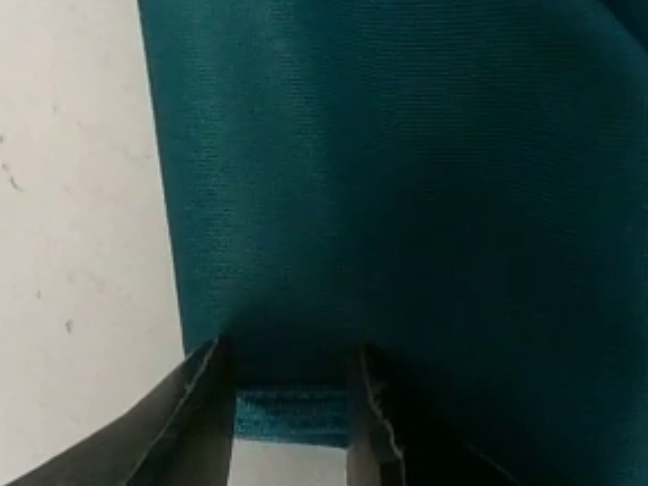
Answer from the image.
- dist the spot at pixel (482, 385) to the spot at pixel (322, 16) (cm): 6.2
- estimated depth of the spot at pixel (223, 385) (cm): 13.6
- the spot at pixel (628, 165) z distance from camera (cm): 11.8
- shallower of the spot at pixel (291, 201) and the spot at pixel (619, 113): spot at pixel (619, 113)
- the spot at pixel (291, 201) to the spot at pixel (595, 28) dist (cm): 5.4
- the spot at pixel (595, 28) z-depth (cm): 11.5
- the spot at pixel (322, 16) camera distance (cm): 13.1
